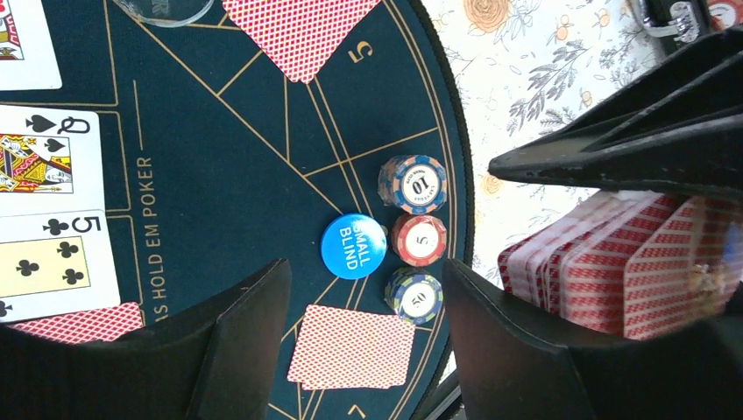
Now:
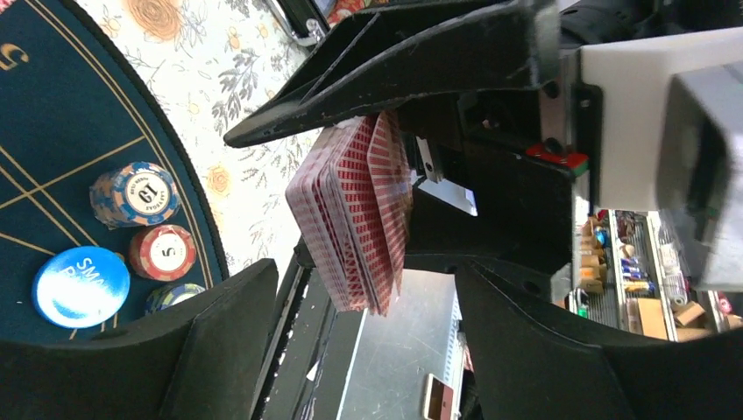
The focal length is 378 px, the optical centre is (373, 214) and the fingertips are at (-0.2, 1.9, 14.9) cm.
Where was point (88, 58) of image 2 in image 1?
[415, 51]
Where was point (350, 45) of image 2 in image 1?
[691, 83]
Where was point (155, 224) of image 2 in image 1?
[418, 214]
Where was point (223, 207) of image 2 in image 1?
[488, 209]
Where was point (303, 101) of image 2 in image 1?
[586, 149]
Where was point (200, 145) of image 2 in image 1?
[485, 143]
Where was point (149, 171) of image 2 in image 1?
[428, 165]
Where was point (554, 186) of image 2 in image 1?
out of view
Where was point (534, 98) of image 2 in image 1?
out of view
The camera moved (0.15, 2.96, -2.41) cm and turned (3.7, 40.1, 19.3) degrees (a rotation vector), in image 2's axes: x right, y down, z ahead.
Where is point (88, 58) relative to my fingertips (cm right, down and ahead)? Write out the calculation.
In image 1: (415, 51)
Lens distortion: small, but the parallax is too slight for a reliable depth
Depth by eye ~ 24.6 cm
Right of the camera ~ -18.8 cm
Down from the camera ~ -10.3 cm
From the fingertips = (right, down, depth) - fingertips = (-18.8, -10.3, 24.6) - (-0.2, 1.9, 14.9) = (-18.6, -12.2, 9.7) cm
Between the fingers? no
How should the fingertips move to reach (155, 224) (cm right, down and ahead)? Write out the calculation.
In image 1: (418, 214)
Lens distortion: small
Without the rotation = (418, 214) rotated by (-3.7, -40.1, -19.3) degrees = (132, 275)
Disparity in y = 275 - 224 = 51 px
Pixels from centre = 275 - 214 = 61 px
Depth = (focal length * move down - pixels from centre * move ahead) / disparity = (378 * 2.96 - 61 * (-2.41)) / 51 = (1118.88 - (-147.01)) / 51 = 1265.89 / 51 = 24.8 cm
Right of the camera = (x - centre x) * depth / focal length = (155 - 373) * 24.8 / 378 = -14.3 cm
Down from the camera = (y - centre y) * depth / focal length = (224 - 214) * 24.8 / 378 = 0.7 cm
From the fingertips = (right, down, depth) - fingertips = (-14.3, 0.7, 24.8) - (-0.2, 1.9, 14.9) = (-14.1, -1.2, 9.9) cm
Between the fingers? no
